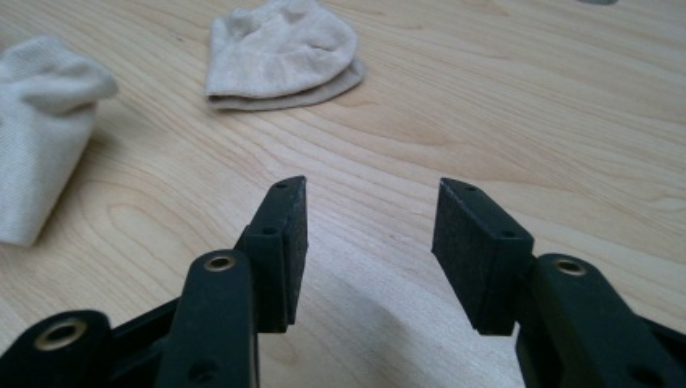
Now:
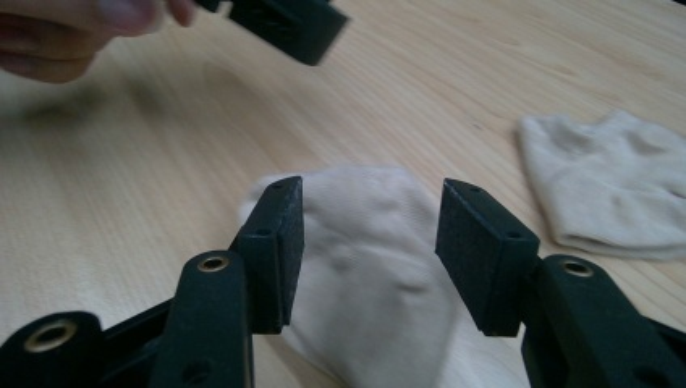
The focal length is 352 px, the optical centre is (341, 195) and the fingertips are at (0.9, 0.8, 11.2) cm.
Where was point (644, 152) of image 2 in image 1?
[293, 20]
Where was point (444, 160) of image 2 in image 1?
[135, 71]
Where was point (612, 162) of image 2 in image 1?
[267, 34]
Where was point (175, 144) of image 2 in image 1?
out of view
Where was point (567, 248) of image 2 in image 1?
[226, 111]
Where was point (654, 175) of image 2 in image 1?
[298, 36]
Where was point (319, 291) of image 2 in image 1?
out of view
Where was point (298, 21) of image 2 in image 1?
out of view
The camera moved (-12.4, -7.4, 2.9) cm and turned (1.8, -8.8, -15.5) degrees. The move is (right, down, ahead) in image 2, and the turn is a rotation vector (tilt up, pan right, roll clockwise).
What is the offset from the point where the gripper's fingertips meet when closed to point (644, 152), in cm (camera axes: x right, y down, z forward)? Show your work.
Match in image 1: (293, 20)
Lens distortion: small
With the camera's turn undone = (293, 20) rotated by (-1.8, 8.8, 15.5) degrees = (393, 34)
Parallax in x = 393 - 644 = -251 px
Pixels from centre = 393 - 341 = 52 px
Depth = (focal length * move right - pixels from centre * move ahead) / parallax = (352 * (-12.4) - 52 * 2.9) / (-251) = (-4364.8 - 150.8) / (-251) = -4515.6 / (-251) = 18.0 cm
Right of the camera ~ 15.7 cm
Down from the camera ~ -2.2 cm
Offset = (right, down, depth) - fingertips = (15.7, -2.2, 18.0) - (0.9, 0.8, 11.2) = (14.8, -3.0, 6.8) cm
Would closing now pinch that exact spot? no
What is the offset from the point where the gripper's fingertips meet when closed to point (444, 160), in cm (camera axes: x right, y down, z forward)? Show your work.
Match in image 1: (135, 71)
Lens distortion: small
With the camera's turn undone = (135, 71) rotated by (-1.8, 8.8, 15.5) degrees = (238, 51)
Parallax in x = 238 - 444 = -206 px
Pixels from centre = 238 - 341 = -103 px
Depth = (focal length * move right - pixels from centre * move ahead) / parallax = (352 * (-12.4) - (-103) * 2.9) / (-206) = (-4364.8 - (-298.7)) / (-206) = -4066.1 / (-206) = 19.7 cm
Right of the camera = (x - centre x) * depth / focal length = (444 - 341) * 19.7 / 352 = 5.8 cm
Down from the camera = (y - centre y) * depth / focal length = (160 - 195) * 19.7 / 352 = -2.0 cm
Offset = (right, down, depth) - fingertips = (5.8, -2.0, 19.7) - (0.9, 0.8, 11.2) = (4.9, -2.8, 8.5) cm
Would closing now pinch that exact spot? no
